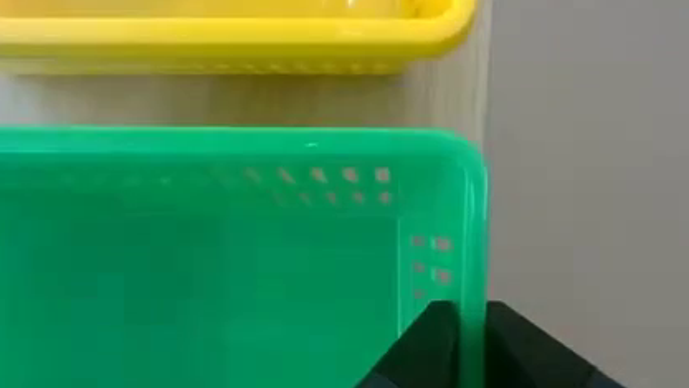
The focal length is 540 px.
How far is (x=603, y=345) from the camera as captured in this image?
26.9 centimetres

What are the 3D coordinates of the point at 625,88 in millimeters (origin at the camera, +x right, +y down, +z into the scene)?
(153, -58, 277)

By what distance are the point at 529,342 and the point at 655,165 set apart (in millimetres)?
241

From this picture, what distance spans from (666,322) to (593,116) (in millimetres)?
120

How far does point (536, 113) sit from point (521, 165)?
30 mm

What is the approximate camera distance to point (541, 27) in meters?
0.286

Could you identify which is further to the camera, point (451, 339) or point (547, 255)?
point (547, 255)

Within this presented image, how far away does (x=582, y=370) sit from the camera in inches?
2.69

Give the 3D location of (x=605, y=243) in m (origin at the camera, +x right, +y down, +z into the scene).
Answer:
(0.142, 0.027, 0.274)

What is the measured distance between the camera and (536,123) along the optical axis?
28.3cm

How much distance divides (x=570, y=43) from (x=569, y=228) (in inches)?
3.97

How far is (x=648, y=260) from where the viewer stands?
270 millimetres

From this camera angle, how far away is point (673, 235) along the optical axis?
269 mm

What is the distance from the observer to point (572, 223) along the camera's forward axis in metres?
0.277

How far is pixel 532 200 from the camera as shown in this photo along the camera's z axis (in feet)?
0.921
